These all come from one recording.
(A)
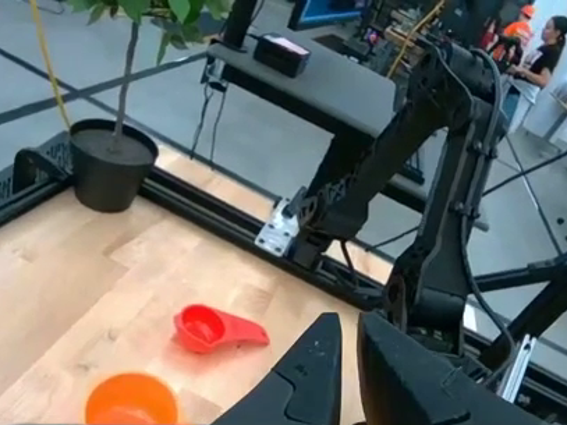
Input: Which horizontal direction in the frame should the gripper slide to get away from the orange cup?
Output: right
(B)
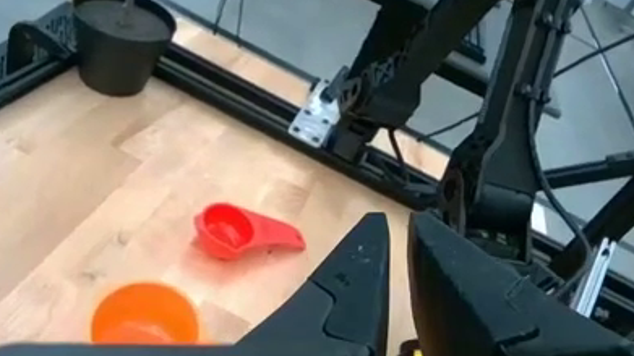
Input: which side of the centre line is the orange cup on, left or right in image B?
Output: left
